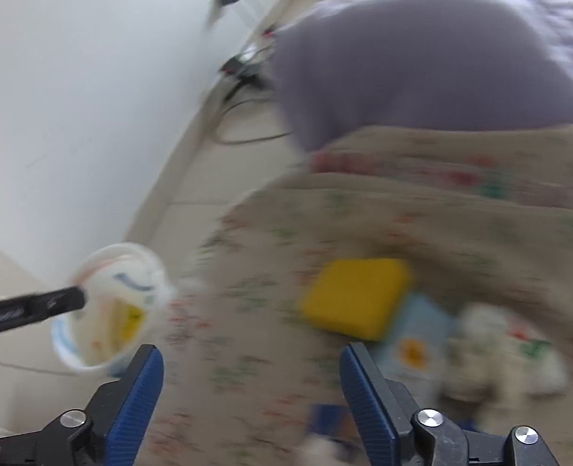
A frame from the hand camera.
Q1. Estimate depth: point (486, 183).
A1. roughly 23 cm

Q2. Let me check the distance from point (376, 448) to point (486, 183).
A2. roughly 25 cm

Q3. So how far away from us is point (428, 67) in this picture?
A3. roughly 23 cm

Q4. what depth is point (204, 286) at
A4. roughly 37 cm

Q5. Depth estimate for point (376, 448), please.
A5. roughly 7 cm

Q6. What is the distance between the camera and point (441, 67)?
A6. roughly 22 cm

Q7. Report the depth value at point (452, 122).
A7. roughly 23 cm

